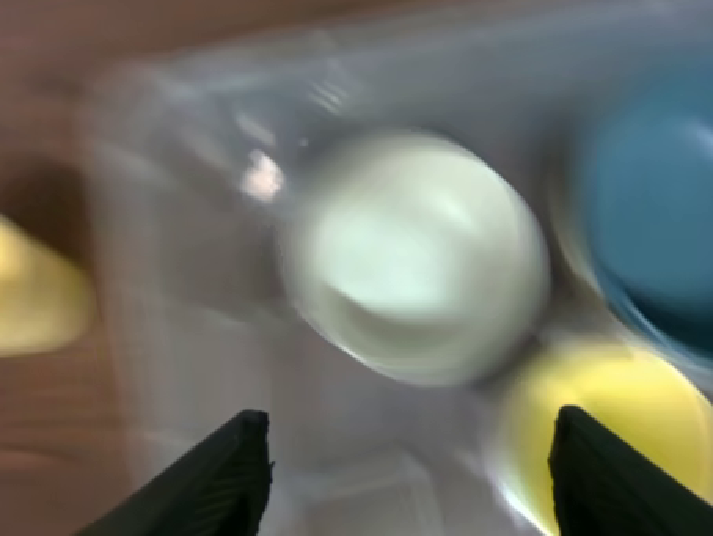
- the yellow cup located at 603,376 L-R distance from jaws: 0.083m right.
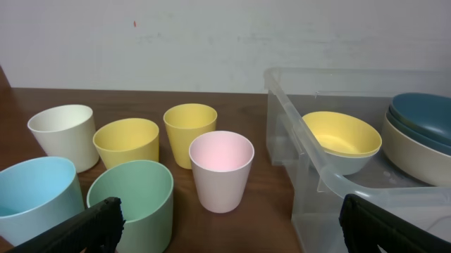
- the beige bowl located at 423,162 L-R distance from jaws: 0.266m right.
